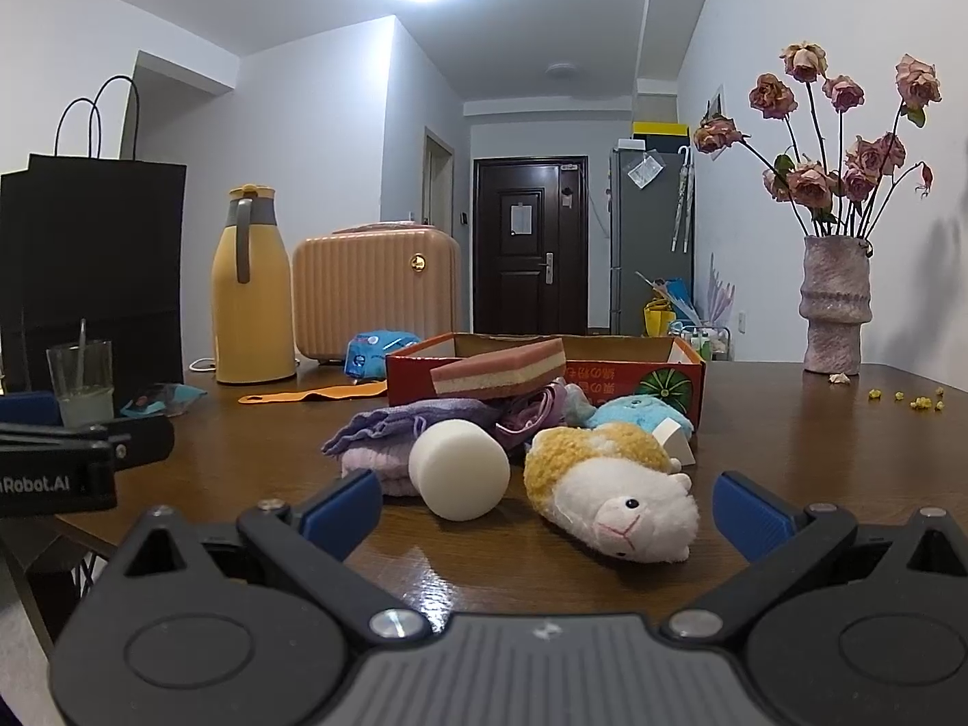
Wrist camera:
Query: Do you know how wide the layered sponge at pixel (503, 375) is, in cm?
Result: 3.7 centimeters
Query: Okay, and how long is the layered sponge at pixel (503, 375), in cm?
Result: 11.7 centimeters
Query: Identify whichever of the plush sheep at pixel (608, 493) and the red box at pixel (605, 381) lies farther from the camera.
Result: The red box
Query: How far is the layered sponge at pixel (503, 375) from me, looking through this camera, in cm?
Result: 39.9 centimeters
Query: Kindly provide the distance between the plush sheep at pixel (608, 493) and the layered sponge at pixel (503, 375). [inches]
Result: 6.7 inches
